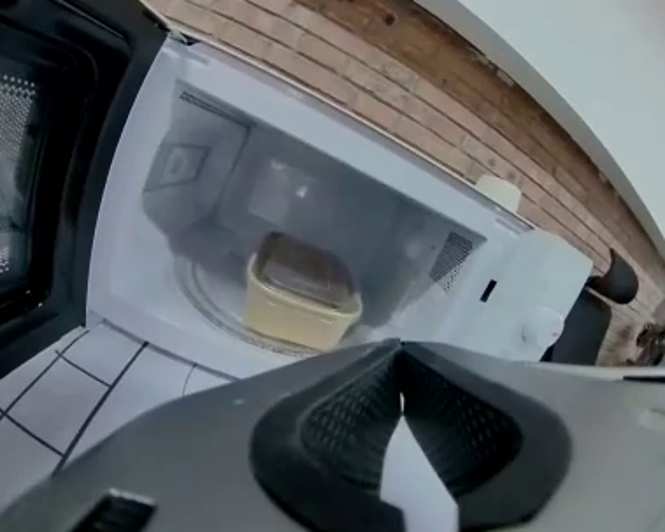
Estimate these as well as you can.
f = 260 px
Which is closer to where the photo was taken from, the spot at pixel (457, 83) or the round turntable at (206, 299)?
The round turntable at (206, 299).

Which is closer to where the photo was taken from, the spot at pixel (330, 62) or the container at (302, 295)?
The container at (302, 295).

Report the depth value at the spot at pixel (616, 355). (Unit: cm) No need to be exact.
109 centimetres.

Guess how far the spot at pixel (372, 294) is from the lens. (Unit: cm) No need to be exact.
41 centimetres.

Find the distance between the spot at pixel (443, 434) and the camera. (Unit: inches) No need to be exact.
3 inches.

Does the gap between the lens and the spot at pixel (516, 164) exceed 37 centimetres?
Yes.

